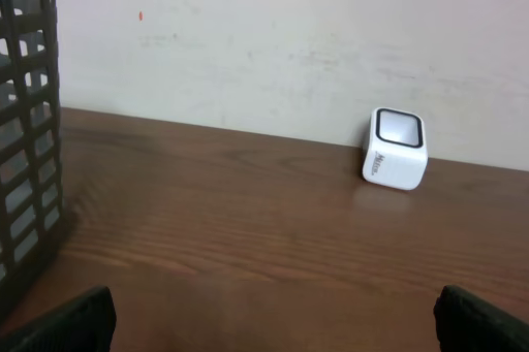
I need to move sideways to line up with the basket at column 2, row 221, and the move is 171 mm left.
The basket at column 2, row 221 has a depth from the camera of 211 mm.
